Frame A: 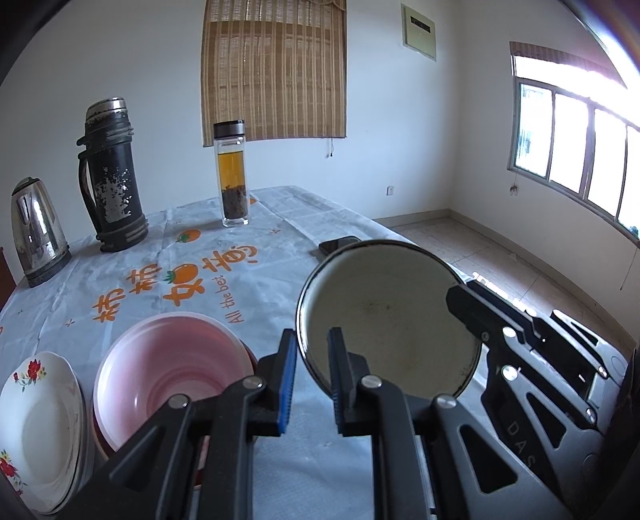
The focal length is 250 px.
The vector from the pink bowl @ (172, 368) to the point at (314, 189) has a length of 198.8 cm.
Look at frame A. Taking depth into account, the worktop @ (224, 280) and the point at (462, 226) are 314.7 cm apart.
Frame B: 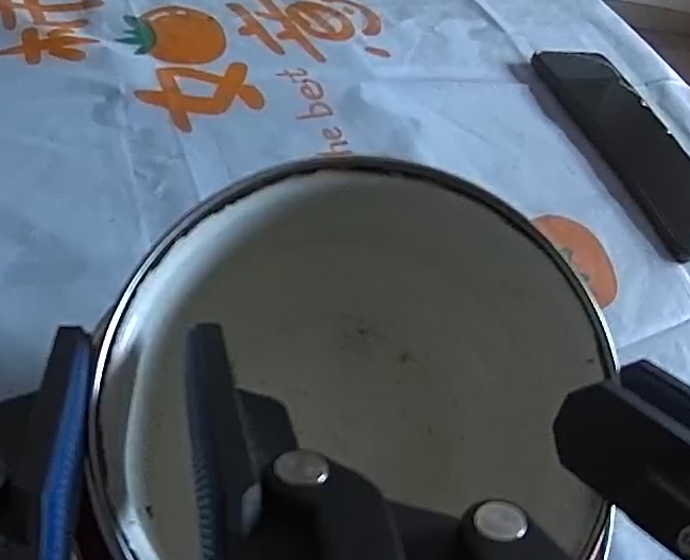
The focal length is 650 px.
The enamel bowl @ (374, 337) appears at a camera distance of 16.8 cm.
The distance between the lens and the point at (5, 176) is 21.8 cm.
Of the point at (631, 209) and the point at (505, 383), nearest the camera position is the point at (505, 383).
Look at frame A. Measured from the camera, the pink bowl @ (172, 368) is 15.2 cm away.
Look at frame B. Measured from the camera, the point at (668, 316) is 28.5 cm away.
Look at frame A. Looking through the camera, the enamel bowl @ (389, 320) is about 15.7 cm away.
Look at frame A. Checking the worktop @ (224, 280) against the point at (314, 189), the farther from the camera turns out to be the point at (314, 189).
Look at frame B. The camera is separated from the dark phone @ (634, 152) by 34.0 cm.
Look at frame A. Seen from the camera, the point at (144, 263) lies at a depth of 35.4 cm.
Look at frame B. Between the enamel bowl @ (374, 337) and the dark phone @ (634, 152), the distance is 24.8 cm.
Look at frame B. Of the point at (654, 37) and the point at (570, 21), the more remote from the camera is the point at (654, 37).
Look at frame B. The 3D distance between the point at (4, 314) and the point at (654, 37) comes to 298.8 cm.
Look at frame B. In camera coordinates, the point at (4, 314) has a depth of 18.6 cm.
